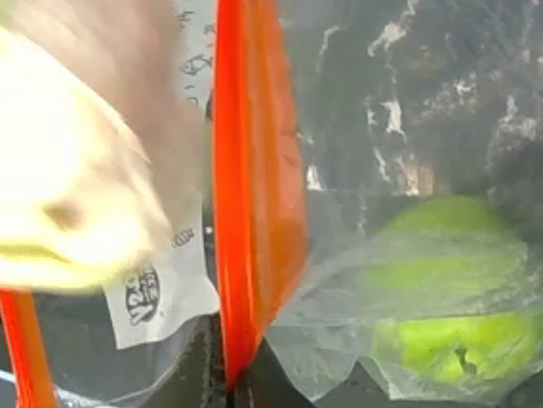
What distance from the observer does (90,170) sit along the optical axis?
0.127 metres

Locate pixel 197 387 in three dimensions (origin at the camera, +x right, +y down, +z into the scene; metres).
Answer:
(-0.011, 0.026, 0.104)

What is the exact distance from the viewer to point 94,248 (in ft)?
0.458

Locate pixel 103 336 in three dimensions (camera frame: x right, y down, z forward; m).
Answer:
(-0.117, 0.092, 0.510)

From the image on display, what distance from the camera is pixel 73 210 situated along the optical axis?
5.21 inches

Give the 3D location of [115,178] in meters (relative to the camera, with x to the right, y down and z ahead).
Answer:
(-0.027, -0.004, 0.130)

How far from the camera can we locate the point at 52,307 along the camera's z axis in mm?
537

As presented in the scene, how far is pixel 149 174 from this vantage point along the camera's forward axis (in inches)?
5.23

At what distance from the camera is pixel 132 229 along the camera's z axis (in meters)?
0.138

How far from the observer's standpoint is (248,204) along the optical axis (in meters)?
0.122

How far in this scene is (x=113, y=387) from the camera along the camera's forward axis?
0.512 meters

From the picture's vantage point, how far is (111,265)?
14.4 cm
